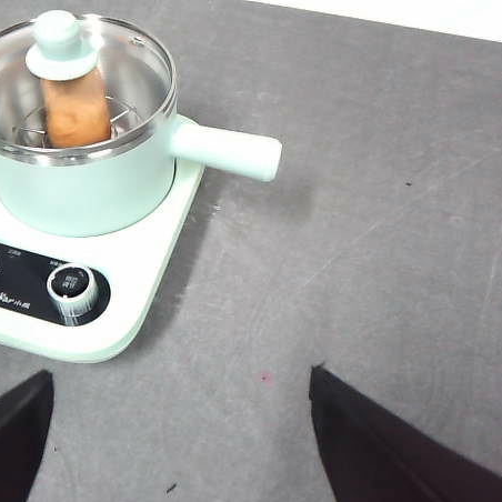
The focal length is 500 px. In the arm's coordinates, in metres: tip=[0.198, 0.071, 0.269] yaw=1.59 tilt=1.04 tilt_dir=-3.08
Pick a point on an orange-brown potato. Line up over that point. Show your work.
Orange-brown potato: at (76, 109)
Where the gripper would land: below the image
Error right in the image ≈ -0.082 m
Error up in the image ≈ 0.256 m
Image right, in the arm's axes = (cos(yaw), sin(yaw)) = (cos(1.59), sin(1.59)) = (-0.019, 1.000)
Image up, in the arm's axes = (-sin(yaw), cos(yaw)) = (-1.000, -0.019)
Move = error right × image right + error up × image up = -0.082 × (-0.019, 1.000) + 0.256 × (-1.000, -0.019) = (-0.254, -0.087) m
Target = tip + move = (0.198, 0.071) + (-0.254, -0.087) = (-0.056, -0.016) m
Length of the move = √((-0.254)² + (-0.087)²) = 0.268 m
Lined up before moving (within 0.02 m)? 0.268 ≥ 0.02, so no
